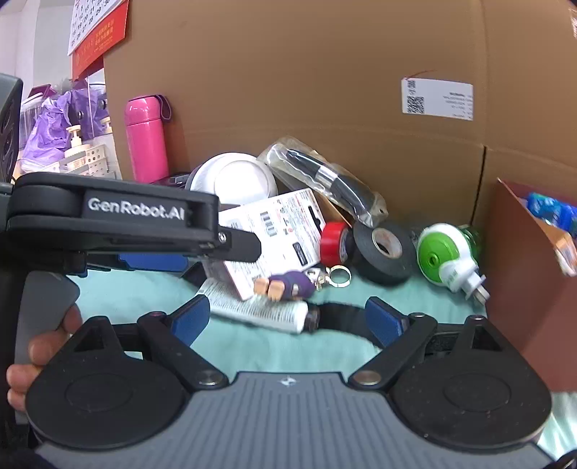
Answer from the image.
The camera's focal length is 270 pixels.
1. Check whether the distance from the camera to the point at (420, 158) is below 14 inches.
yep
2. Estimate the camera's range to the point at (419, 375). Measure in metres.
The depth is 0.055 metres.
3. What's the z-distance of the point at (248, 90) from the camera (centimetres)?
Around 30.7 centimetres.
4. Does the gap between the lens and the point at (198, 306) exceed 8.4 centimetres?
yep
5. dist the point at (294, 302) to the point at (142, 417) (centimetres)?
My estimate is 16.6 centimetres.
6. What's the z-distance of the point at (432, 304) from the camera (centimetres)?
That's 21.2 centimetres.
